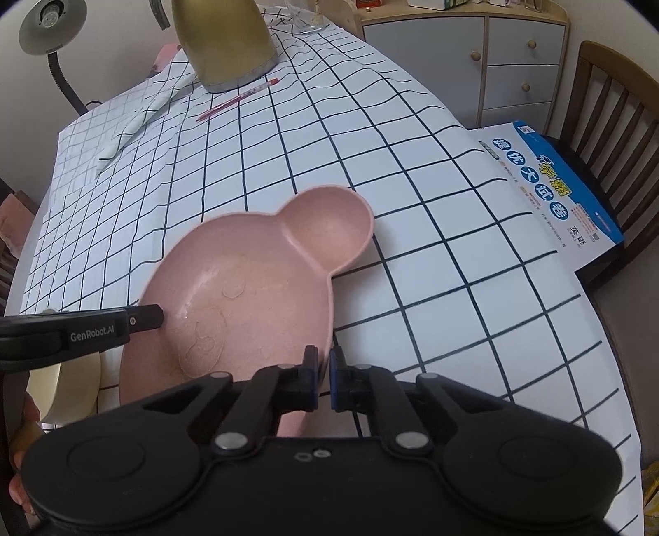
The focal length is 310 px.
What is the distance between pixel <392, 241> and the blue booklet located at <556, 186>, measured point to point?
0.587 m.
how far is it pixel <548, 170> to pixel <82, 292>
0.892 m.
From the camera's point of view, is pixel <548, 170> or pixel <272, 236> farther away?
Pixel <548, 170>.
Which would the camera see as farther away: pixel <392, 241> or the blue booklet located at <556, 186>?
The blue booklet located at <556, 186>.
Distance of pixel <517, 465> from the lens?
0.042 m.
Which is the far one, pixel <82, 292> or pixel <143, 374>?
Pixel <82, 292>.
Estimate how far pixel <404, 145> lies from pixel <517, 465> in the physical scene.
0.271 m.
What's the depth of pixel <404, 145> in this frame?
0.258 m.
